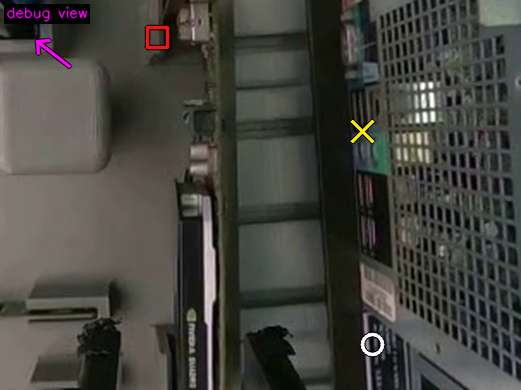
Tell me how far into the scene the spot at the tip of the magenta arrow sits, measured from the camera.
0.254 m.
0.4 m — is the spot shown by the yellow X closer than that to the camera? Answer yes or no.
Yes.
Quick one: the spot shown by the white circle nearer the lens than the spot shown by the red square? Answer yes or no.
No.
